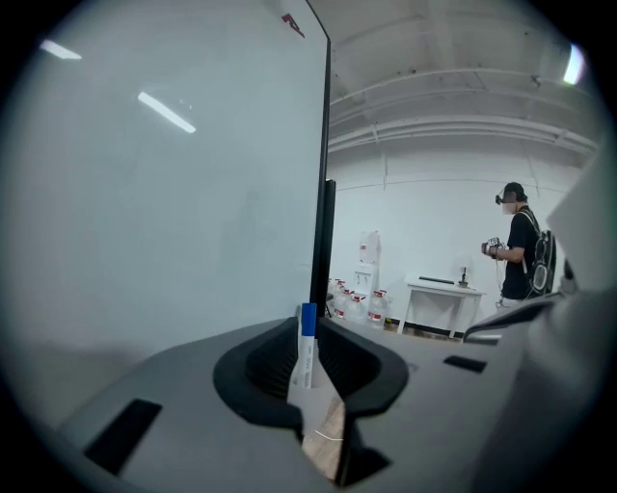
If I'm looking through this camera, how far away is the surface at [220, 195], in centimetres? 8.1 cm.
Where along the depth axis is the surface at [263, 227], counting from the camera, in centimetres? 11.9 cm.
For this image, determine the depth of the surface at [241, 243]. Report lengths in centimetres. 10.0 cm.
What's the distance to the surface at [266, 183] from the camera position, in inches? 4.5 in.
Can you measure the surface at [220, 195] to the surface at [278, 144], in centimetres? 8.1 cm.
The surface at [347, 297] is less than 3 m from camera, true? Yes.
